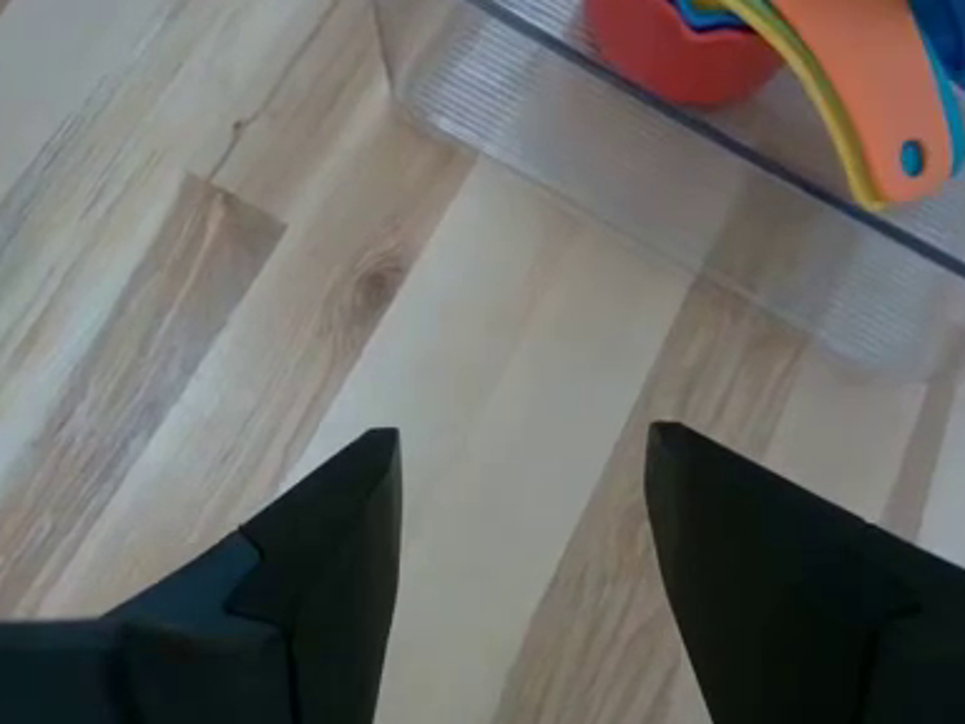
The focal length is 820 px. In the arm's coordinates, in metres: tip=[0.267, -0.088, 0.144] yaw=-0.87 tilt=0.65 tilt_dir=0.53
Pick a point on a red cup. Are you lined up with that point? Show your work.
Red cup: pixel (709, 69)
Where the gripper would land if lowered straight down: (421, 521)
Offset right in the image ≈ 0.096 m
Offset up in the image ≈ 0.151 m
Image right, in the arm's axes = (cos(yaw), sin(yaw)) = (cos(-0.87), sin(-0.87)) = (0.645, -0.764)
Image up, in the arm's axes = (-sin(yaw), cos(yaw)) = (0.764, 0.645)
Move = offset right * image right + offset up * image up = 0.096 * (0.645, -0.764) + 0.151 * (0.764, 0.645) = (0.177, 0.024) m
Goal = tip + move = (0.267, -0.088) + (0.177, 0.024) = (0.444, -0.064) m
Distance to move = sqrt(0.177^2 + 0.024^2) = 0.179 m
Lined up (within 0.02 m)? 0.179 >= 0.02, so no
